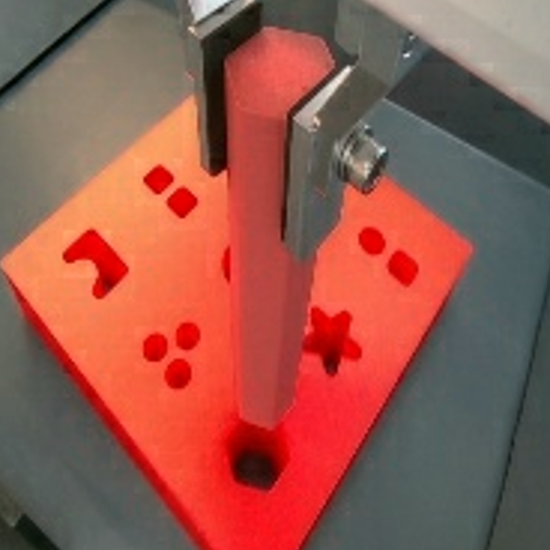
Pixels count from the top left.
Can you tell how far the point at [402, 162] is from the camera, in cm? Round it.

44 centimeters or so.

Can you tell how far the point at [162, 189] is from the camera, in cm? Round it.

35 centimeters or so.

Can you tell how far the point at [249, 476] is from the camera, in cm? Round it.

29 centimeters or so.

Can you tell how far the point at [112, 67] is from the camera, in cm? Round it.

46 centimeters or so.

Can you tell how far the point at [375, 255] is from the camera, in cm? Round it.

34 centimeters or so.

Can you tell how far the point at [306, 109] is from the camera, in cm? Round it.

12 centimeters or so.

